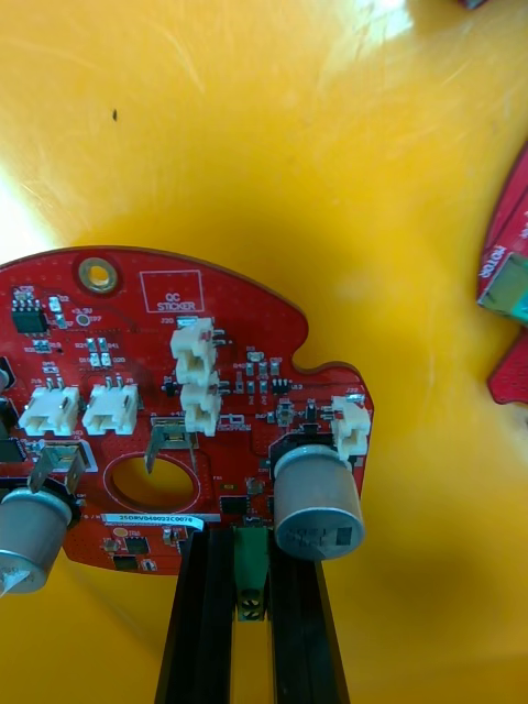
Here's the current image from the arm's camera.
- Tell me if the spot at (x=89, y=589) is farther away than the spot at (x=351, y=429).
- yes
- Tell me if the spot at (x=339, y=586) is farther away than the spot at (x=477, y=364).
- yes
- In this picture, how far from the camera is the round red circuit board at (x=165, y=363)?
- 8.1 centimetres
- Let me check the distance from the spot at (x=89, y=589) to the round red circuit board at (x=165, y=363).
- 9.6 centimetres
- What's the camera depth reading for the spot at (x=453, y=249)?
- 8.0 centimetres
